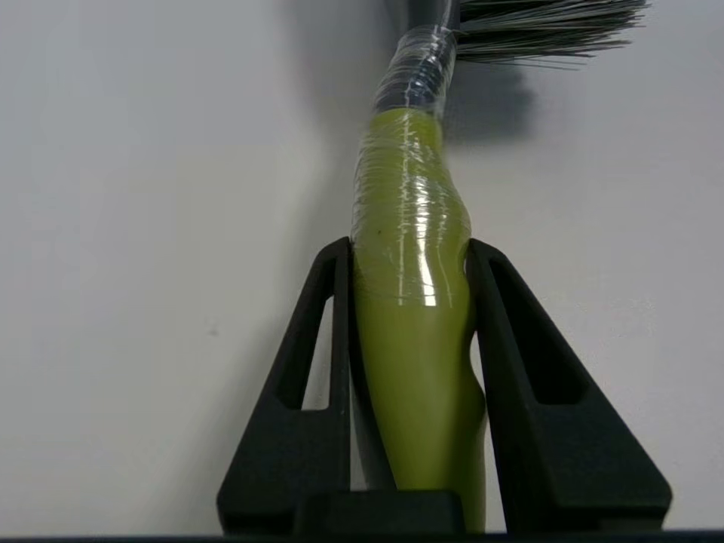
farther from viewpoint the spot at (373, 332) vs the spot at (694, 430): spot at (694, 430)
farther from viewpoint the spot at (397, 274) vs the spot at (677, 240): spot at (677, 240)
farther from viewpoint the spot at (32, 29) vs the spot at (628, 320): spot at (32, 29)
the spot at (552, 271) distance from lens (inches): 6.4
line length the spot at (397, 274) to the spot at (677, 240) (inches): 4.8
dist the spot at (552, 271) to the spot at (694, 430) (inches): 2.5
